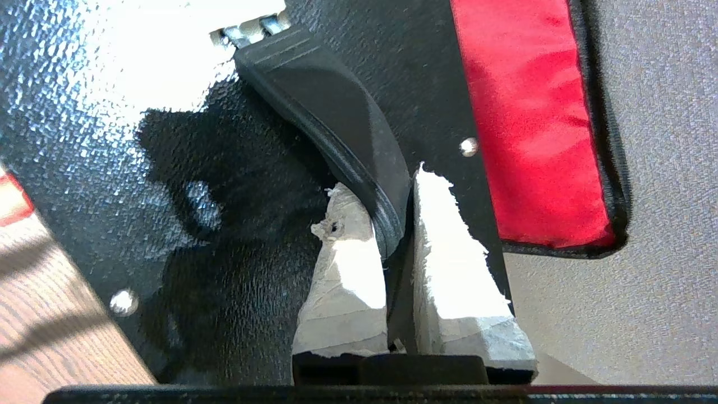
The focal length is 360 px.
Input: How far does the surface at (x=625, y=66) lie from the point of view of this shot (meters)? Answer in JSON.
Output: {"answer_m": 0.177}
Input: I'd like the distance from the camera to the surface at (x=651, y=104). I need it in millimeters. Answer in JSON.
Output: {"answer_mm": 175}
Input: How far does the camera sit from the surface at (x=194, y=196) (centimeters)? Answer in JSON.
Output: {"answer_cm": 11.5}
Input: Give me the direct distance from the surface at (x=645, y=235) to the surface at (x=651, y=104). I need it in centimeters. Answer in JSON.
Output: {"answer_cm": 8.0}
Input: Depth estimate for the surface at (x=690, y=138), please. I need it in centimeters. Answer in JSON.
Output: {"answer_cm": 16.6}
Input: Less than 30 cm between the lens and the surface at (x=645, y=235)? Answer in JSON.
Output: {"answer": true}
